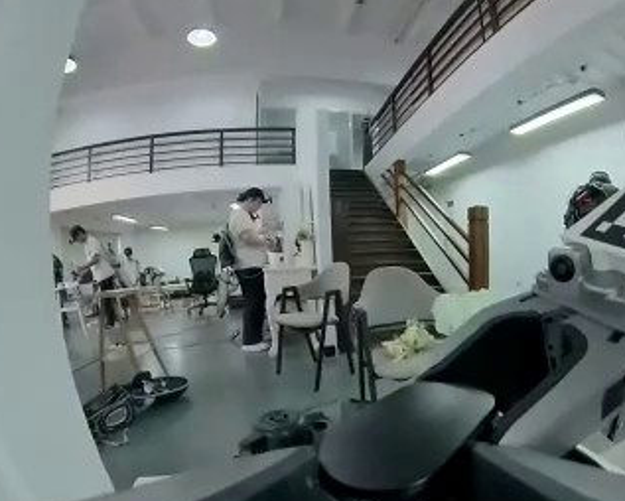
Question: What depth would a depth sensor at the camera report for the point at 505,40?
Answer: 2.01 m

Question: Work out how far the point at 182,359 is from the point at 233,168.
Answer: 4.30 m

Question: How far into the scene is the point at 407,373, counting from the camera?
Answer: 0.88 m

